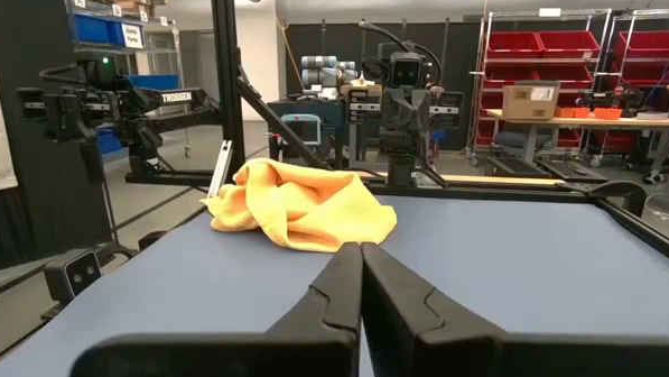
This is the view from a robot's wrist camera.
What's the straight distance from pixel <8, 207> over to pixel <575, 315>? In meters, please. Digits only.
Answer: 2.63
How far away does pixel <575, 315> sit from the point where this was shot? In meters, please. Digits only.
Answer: 0.37
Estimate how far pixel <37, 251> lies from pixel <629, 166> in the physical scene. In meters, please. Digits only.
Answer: 5.55
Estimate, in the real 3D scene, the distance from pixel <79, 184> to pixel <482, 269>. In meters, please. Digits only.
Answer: 2.51
